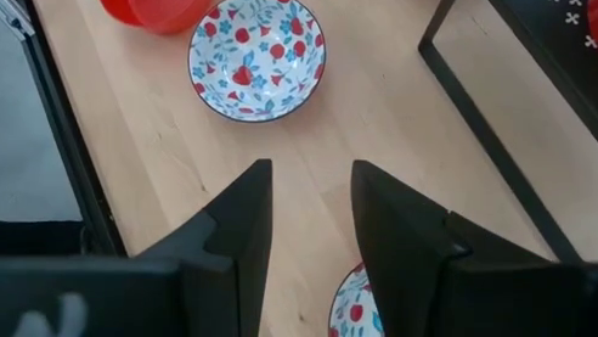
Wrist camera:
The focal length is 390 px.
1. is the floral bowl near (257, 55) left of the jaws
yes
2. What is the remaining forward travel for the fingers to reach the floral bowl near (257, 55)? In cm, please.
28.8 centimetres
